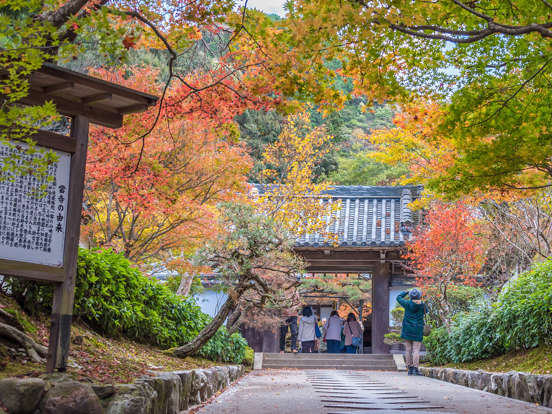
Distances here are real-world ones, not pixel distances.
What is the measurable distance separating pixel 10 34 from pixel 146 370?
3.45 meters

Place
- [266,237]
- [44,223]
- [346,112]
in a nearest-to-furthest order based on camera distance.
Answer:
[44,223] < [266,237] < [346,112]

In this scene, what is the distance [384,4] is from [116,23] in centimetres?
291

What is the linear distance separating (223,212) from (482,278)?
28.0ft

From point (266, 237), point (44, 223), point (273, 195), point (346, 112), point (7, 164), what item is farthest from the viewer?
point (346, 112)

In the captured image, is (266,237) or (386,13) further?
(266,237)

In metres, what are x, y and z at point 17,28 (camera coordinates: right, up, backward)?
(-1.39, 0.97, -3.33)

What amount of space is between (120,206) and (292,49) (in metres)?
5.58

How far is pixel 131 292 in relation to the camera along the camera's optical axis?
759 centimetres

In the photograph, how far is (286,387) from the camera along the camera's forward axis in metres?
9.21

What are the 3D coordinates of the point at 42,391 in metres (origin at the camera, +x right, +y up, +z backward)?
(-1.43, -1.14, -3.89)

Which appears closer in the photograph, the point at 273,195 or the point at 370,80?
the point at 370,80

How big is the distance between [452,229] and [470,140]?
6.63m

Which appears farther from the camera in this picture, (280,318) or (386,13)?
(280,318)

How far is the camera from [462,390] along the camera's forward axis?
8723 millimetres

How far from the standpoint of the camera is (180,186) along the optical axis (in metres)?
10.0

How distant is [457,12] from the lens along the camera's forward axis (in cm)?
490

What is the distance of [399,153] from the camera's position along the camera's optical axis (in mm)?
9418

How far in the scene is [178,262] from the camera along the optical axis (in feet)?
38.2

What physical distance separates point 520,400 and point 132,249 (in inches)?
266

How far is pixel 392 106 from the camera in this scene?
7197 mm

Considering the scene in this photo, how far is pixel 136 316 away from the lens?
7.46 meters

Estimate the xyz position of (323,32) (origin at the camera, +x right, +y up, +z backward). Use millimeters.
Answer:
(388, 1416, -4762)
